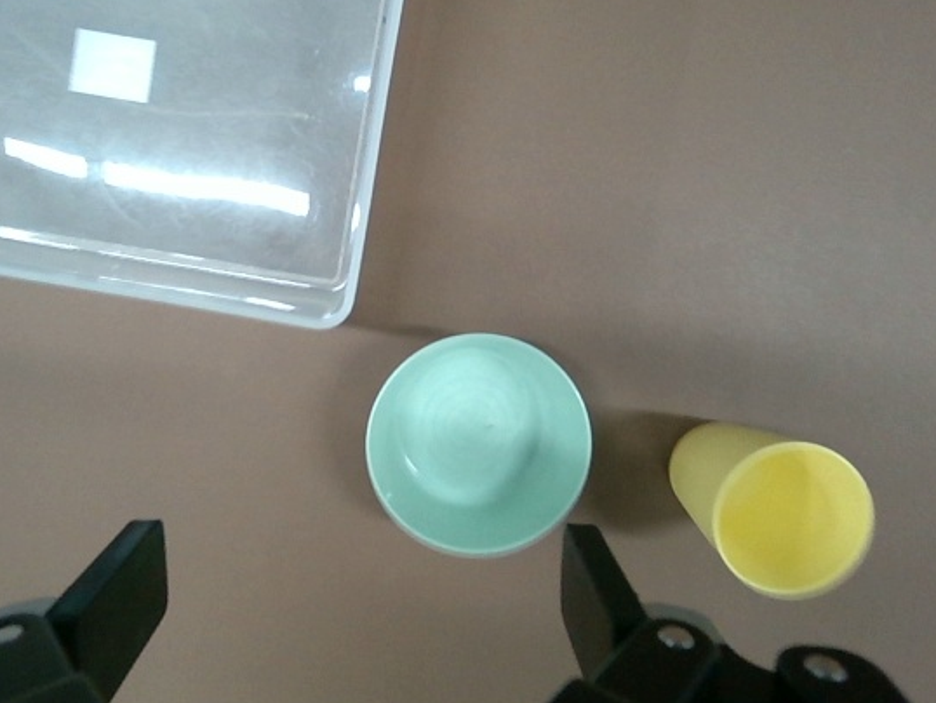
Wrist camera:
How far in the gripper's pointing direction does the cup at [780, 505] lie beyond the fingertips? 203 mm or so.
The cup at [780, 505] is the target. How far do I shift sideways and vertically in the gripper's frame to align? The gripper should go 218 mm right and 65 mm down.
